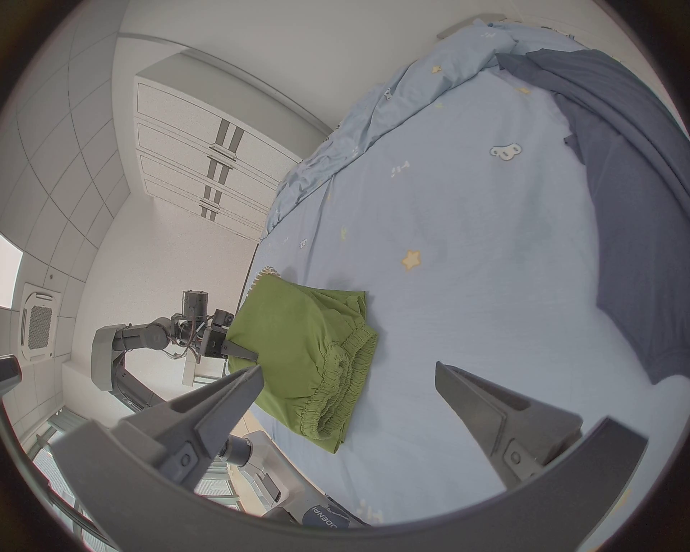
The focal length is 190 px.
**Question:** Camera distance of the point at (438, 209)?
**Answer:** I'd estimate 26.8cm.

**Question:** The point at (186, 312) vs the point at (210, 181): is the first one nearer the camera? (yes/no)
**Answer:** Yes.

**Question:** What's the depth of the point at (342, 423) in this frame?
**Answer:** 22.3cm, roughly.

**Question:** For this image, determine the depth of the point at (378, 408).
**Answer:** Roughly 22.8cm from the viewpoint.

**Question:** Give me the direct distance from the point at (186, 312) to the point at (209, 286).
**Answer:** The distance is about 276.6cm.

